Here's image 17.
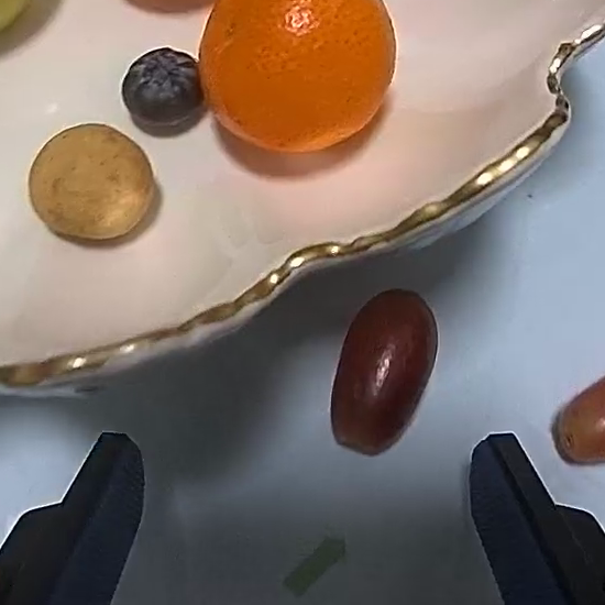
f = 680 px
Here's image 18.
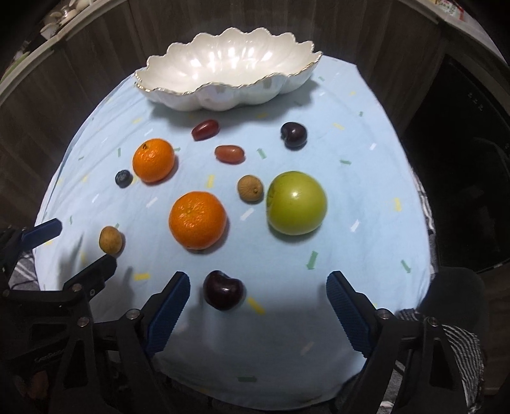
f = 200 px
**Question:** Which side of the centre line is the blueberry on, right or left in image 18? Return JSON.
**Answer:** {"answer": "left"}

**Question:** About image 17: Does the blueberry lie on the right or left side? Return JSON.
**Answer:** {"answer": "left"}

